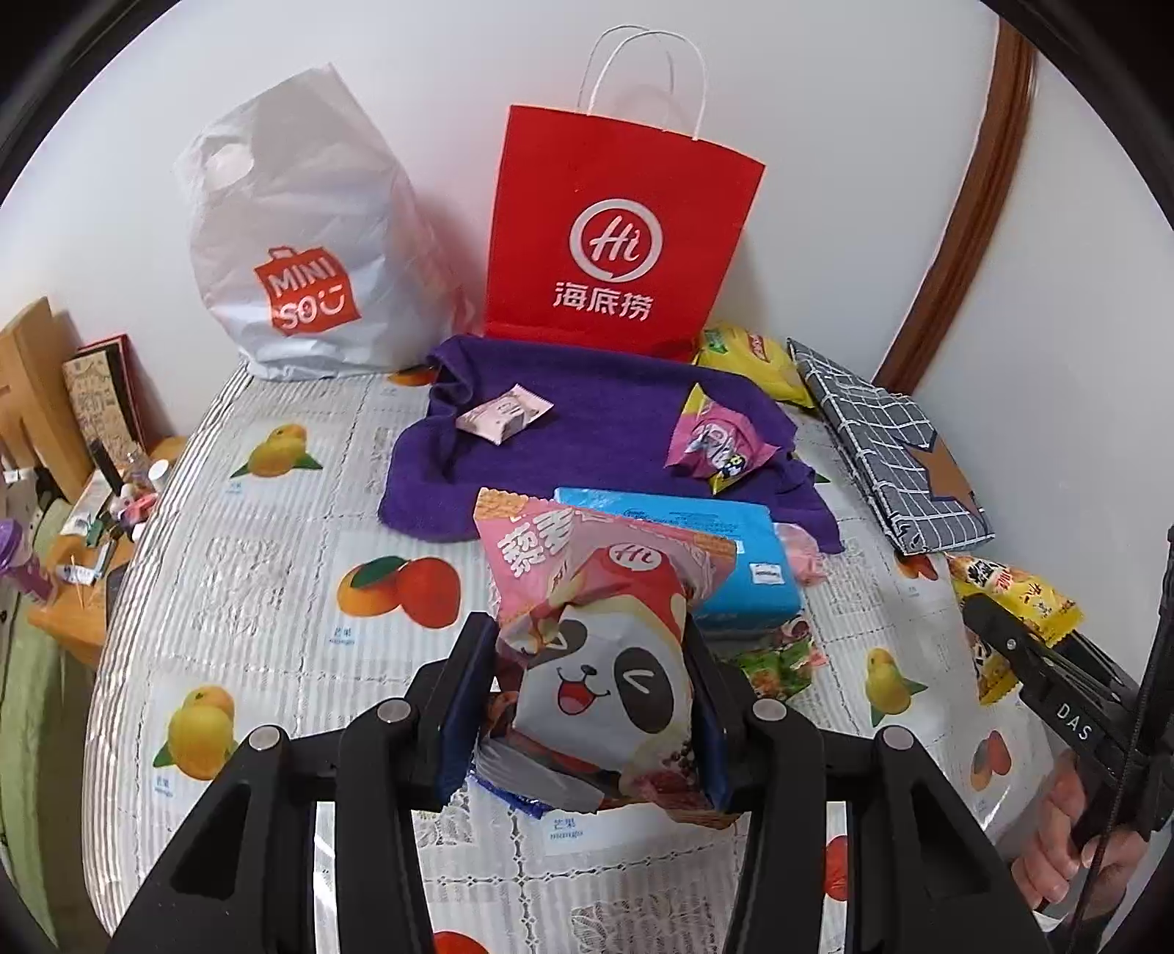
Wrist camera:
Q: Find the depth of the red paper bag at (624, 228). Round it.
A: ~0.35 m
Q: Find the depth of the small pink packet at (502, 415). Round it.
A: ~0.36 m
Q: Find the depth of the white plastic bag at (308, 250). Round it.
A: ~0.27 m
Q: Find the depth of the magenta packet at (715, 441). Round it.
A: ~0.35 m
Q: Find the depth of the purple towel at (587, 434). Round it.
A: ~0.40 m
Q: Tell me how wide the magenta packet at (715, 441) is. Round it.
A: ~0.08 m
